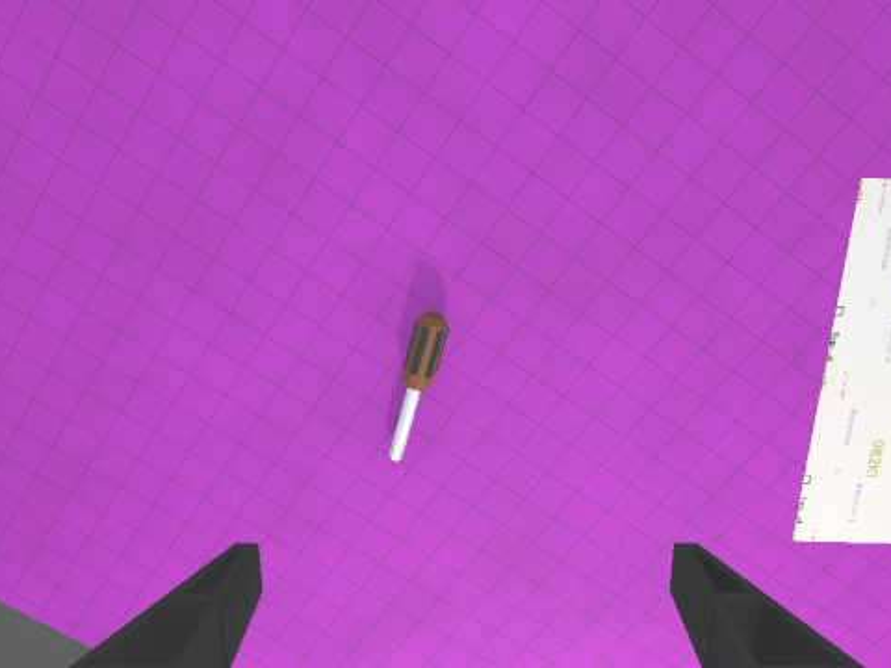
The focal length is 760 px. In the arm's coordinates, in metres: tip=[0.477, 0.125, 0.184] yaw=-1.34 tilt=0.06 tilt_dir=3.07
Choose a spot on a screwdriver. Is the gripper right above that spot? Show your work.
Screwdriver: at (418, 372)
Spot straight below the gripper: (474, 239)
Offset right in the picture ~ -0.029 m
Offset up in the picture ~ -0.065 m
Picture right, in the arm's axes = (cos(yaw), sin(yaw)) = (cos(-1.34), sin(-1.34)) = (0.229, -0.973)
Picture up, in the arm's axes = (-sin(yaw), cos(yaw)) = (0.973, 0.229)
Move = offset right * picture right + offset up * picture up = -0.029 * (0.229, -0.973) + (-0.065) * (0.973, 0.229) = (-0.070, 0.013) m
Goal = tip + move = (0.477, 0.125) + (-0.070, 0.013) = (0.407, 0.138) m
Length of the move = sqrt((-0.070)**2 + 0.013**2) = 0.071 m
Lined up (within 0.02 m)? 0.071 >= 0.02, so no
